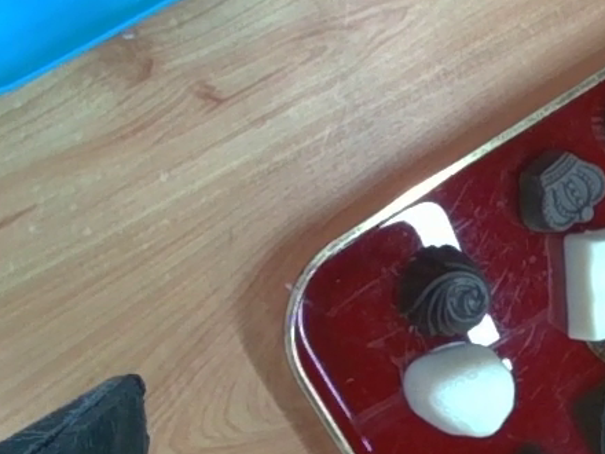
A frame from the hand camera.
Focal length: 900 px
Q: How far away does pixel (487, 218) sit from the point where this was shot?
A: 287 millimeters.
Q: What's the distance from my viewpoint to pixel (285, 47)?
A: 267 millimeters or so.
Q: depth of pixel (238, 295)
A: Depth: 271 millimeters.
